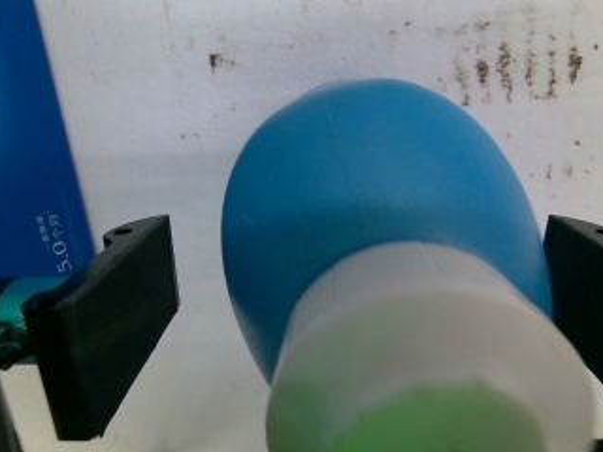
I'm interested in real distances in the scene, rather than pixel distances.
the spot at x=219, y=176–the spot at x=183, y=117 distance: 3.6 cm.
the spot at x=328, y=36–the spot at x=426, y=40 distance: 4.9 cm.
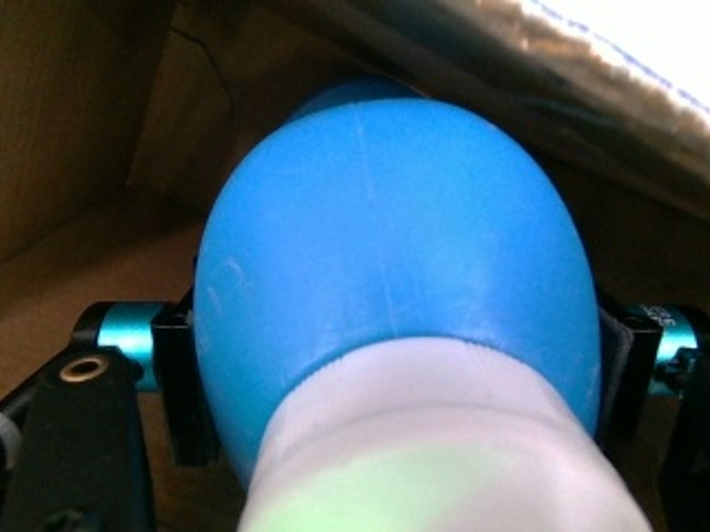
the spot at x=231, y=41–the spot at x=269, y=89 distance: 2.4 cm.
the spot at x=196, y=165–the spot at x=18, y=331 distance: 12.2 cm.
